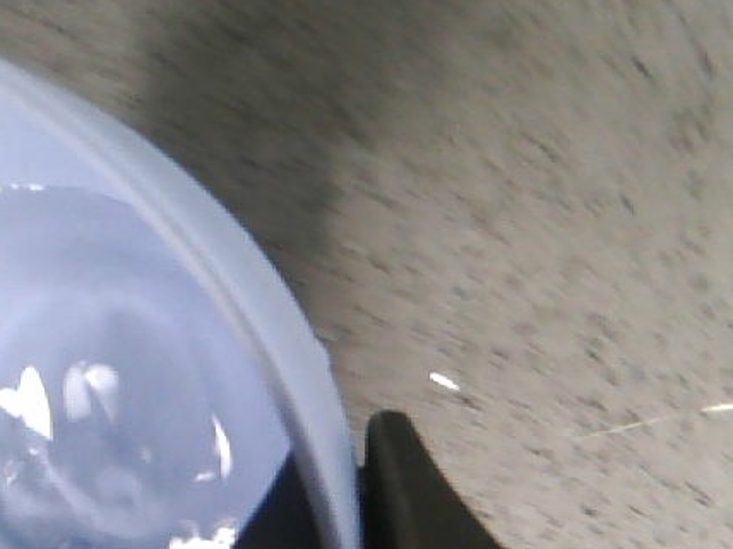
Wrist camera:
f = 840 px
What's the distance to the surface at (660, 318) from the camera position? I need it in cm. 19.1 centimeters
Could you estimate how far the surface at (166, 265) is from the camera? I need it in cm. 15.1 centimeters
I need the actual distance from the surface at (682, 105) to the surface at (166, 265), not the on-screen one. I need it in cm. 11.7 centimeters
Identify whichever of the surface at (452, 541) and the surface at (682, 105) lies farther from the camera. the surface at (682, 105)
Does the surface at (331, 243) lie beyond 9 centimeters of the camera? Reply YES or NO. YES
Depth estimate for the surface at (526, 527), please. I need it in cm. 20.0 centimeters
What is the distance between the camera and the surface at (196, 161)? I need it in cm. 20.3 centimeters
